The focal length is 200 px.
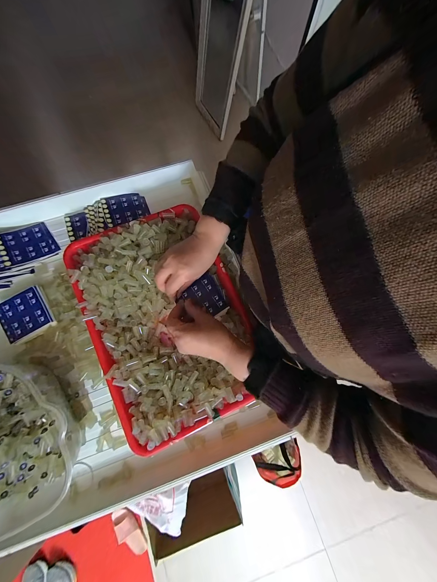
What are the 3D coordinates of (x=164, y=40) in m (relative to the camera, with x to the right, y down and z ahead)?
(-0.315, -1.455, 1.179)

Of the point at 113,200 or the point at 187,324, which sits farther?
the point at 113,200

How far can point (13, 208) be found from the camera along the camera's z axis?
0.395 m

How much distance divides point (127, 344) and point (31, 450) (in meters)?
0.190

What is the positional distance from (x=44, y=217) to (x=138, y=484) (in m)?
0.542

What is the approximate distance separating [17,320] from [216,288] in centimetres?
37.3

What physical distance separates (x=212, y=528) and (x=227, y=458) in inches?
34.06

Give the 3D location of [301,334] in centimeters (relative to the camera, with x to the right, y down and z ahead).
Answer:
(8.3, 4.3, 20.2)

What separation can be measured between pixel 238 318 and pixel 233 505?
105.5 cm

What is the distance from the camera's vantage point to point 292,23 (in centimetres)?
105.8

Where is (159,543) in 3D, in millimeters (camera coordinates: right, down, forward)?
(-238, 1027, 822)

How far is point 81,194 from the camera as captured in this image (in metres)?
0.420

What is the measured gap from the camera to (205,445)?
0.369 meters

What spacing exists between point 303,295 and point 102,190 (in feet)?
1.487

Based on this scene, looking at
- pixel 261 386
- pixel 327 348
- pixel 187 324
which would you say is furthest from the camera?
pixel 187 324

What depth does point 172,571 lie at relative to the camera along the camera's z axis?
109.5 centimetres

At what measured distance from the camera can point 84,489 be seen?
0.371 metres

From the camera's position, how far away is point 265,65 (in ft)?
3.859

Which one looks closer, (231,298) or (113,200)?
(231,298)

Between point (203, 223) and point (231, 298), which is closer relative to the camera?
point (203, 223)

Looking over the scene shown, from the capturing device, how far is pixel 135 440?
12.94 inches

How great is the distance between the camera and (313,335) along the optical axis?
0.628 ft

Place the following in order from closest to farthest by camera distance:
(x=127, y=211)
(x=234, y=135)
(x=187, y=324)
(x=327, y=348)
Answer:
(x=327, y=348)
(x=187, y=324)
(x=127, y=211)
(x=234, y=135)
